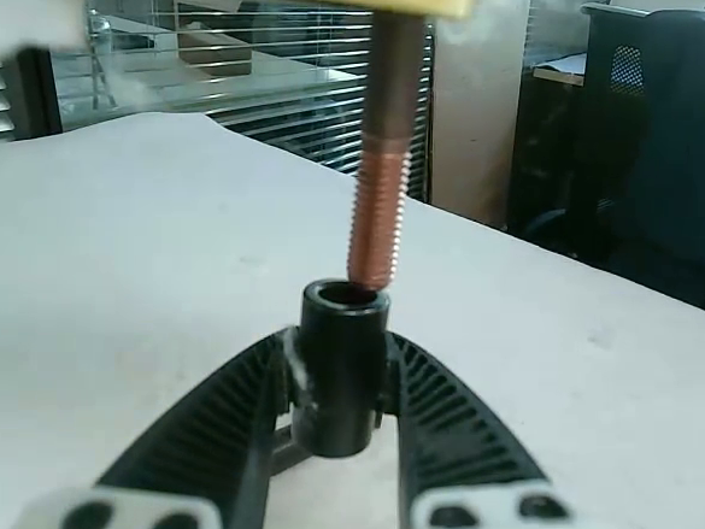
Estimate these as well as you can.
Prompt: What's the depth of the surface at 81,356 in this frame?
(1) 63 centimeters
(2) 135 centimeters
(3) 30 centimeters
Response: (3)

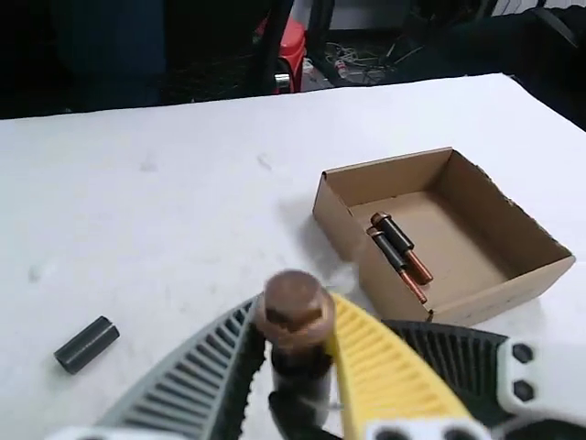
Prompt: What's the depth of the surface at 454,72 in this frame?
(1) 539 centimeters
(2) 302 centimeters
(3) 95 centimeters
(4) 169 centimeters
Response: (4)

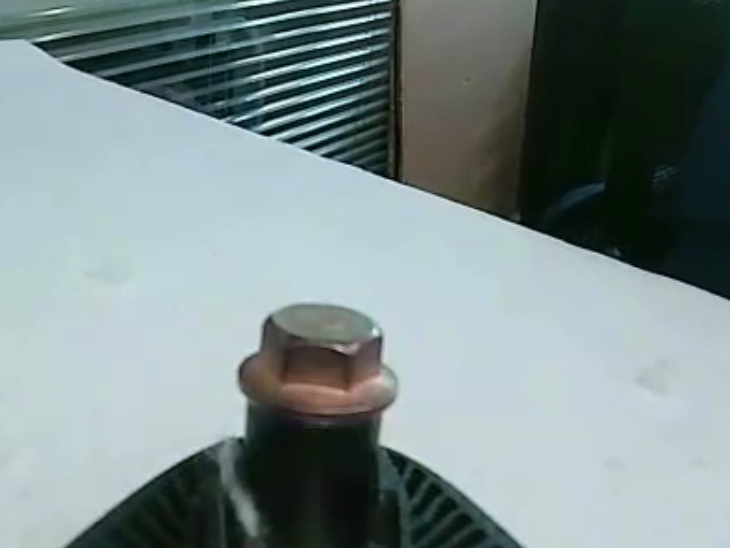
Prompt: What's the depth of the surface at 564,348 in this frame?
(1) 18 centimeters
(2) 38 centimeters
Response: (2)

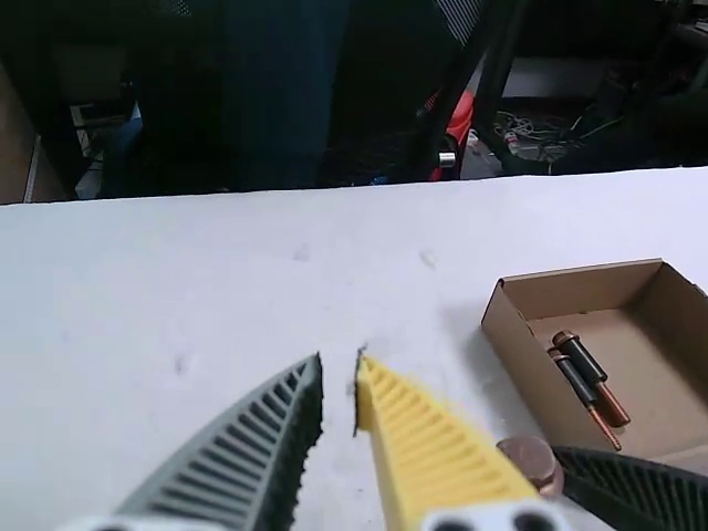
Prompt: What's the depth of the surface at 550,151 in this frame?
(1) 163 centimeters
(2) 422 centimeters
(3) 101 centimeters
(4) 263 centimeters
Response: (4)

